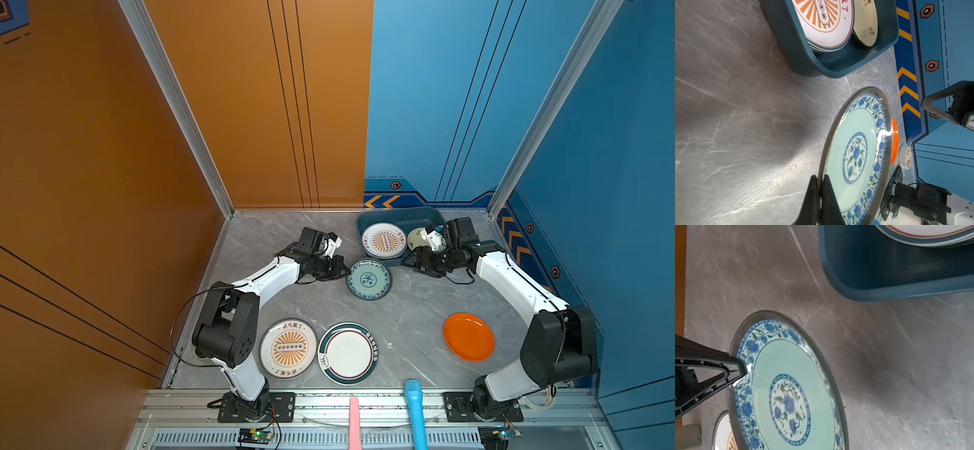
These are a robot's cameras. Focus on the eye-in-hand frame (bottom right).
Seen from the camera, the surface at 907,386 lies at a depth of 25.3 cm.
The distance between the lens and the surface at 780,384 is 22.3 cm.
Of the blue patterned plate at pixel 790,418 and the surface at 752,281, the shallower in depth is the blue patterned plate at pixel 790,418.
